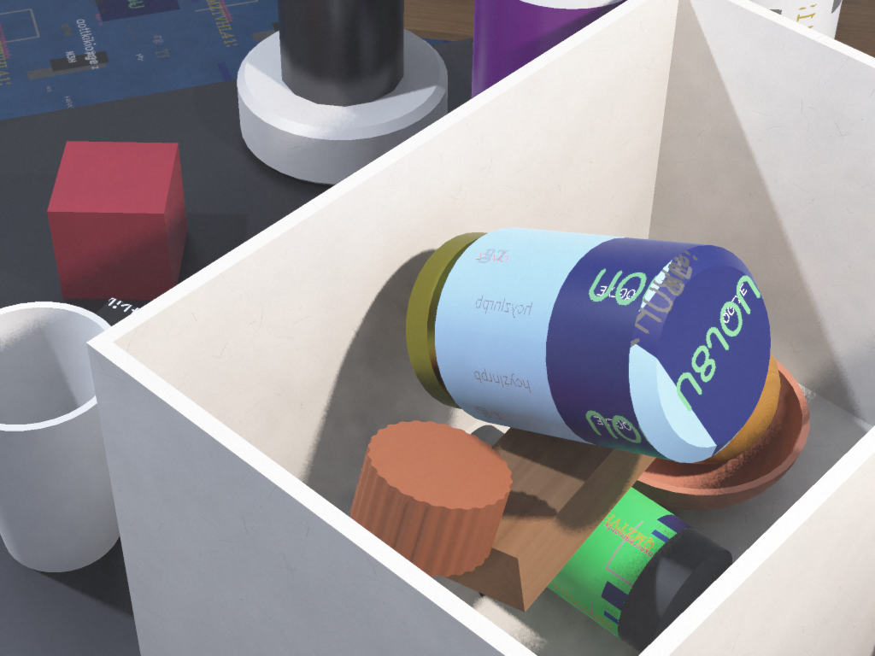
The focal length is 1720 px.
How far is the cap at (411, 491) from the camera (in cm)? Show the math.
Physical size ≈ 4.8 cm
Endpoints: (360, 475), (500, 520)
Size in pixels = sqrt((500 - 360)^2 + (520 - 475)^2) = 147 px
Depth = focal length * physical size / size in pixels = 1720 * 4.8 / 147 = 56.2 cm
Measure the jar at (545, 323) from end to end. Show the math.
Physical size ≈ 12.7 cm
Endpoints: (410, 296), (767, 368)
Size in pixels = sqrt((767 - 410)^2 + (368 - 296)^2) = 364 px
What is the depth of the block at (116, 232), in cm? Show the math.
Physical size ≈ 7.2 cm
Endpoints: (115, 298), (118, 142)
Size in pixels = sqrt((118 - 115)^2 + (298 - 142)^2) = 156 px
Depth = focal length * physical size / size in pixels = 1720 * 7.2 / 156 = 79.4 cm
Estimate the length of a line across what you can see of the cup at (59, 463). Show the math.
Physical size ≈ 10.7 cm
Endpoints: (59, 303), (59, 571)
Size in pixels = 571 - 303 = 268 px
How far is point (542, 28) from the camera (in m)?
0.71
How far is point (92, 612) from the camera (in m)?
0.66
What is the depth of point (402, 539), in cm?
54.7
